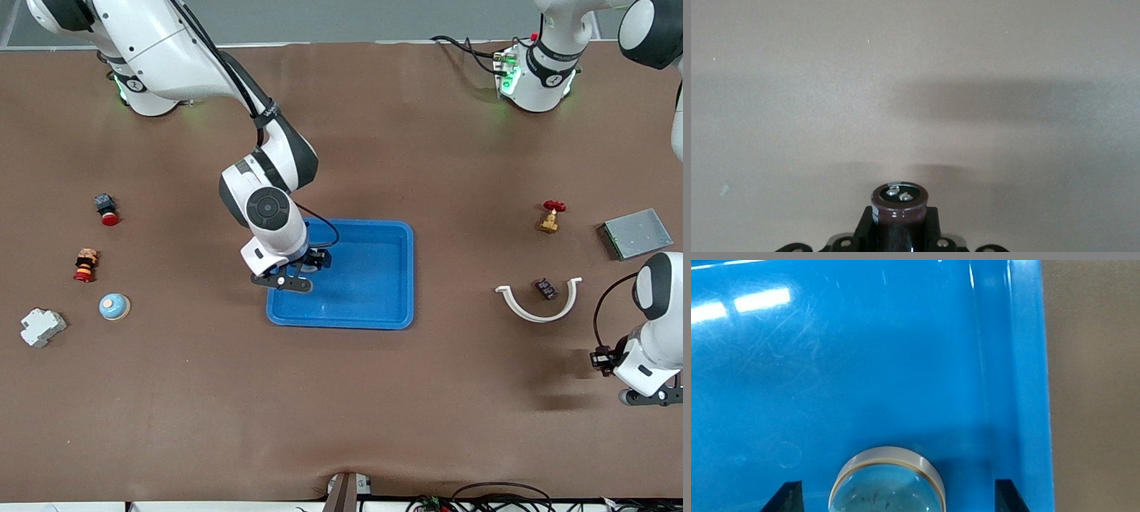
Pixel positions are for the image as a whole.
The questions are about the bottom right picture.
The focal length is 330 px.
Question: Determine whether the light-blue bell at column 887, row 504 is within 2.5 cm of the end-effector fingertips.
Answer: Yes

